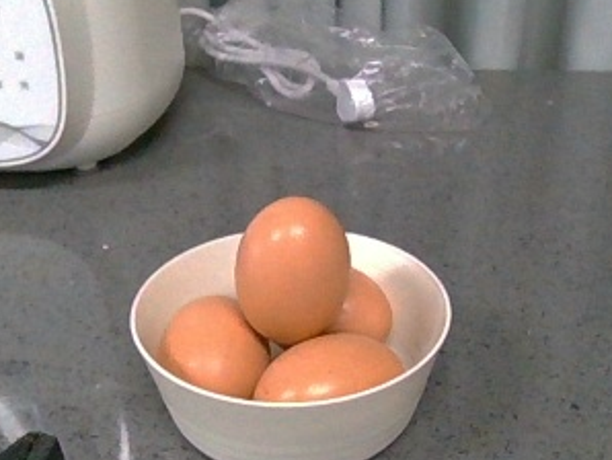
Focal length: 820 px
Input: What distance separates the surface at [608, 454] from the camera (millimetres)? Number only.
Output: 300
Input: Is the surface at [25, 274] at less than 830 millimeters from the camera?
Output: Yes
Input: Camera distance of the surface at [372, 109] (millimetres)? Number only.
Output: 600
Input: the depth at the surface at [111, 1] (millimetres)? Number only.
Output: 485
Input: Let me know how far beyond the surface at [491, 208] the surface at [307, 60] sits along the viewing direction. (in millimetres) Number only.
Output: 164
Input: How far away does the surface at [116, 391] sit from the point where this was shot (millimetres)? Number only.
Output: 340
